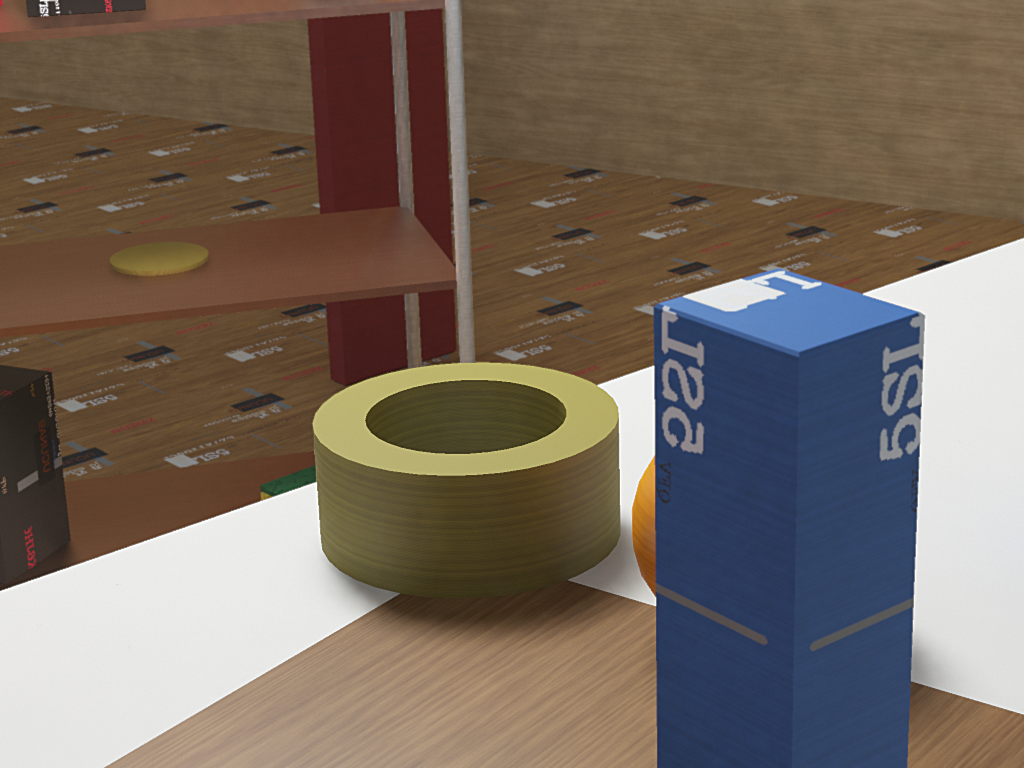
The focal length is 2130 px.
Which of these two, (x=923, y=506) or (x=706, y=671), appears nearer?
(x=706, y=671)

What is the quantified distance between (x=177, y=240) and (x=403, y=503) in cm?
121.5

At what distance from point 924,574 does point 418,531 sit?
18.4 centimetres

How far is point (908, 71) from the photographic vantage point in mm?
3600

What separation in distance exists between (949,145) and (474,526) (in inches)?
117.39

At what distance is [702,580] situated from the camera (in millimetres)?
494

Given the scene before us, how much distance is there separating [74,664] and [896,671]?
33.2 centimetres

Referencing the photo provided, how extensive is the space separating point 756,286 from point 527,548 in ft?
0.942

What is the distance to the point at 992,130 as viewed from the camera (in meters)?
3.557

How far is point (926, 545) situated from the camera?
31.35 inches

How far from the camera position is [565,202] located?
3.772 metres

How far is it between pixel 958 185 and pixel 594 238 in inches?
24.83

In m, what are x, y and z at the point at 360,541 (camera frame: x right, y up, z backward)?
(-0.055, -0.057, -0.774)

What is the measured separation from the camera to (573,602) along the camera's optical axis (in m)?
0.760

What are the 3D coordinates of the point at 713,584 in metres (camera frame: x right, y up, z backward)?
(0.047, -0.046, -0.491)

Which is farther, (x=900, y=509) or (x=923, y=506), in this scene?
(x=923, y=506)

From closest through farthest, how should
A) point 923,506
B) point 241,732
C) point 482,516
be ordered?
1. point 241,732
2. point 482,516
3. point 923,506

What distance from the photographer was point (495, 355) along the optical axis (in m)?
3.038

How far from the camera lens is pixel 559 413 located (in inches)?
32.16

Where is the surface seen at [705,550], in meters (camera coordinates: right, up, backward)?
(0.045, -0.038, -0.491)

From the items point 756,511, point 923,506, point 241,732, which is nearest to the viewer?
point 756,511

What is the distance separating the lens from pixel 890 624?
1.622 ft

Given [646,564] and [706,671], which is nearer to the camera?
[706,671]
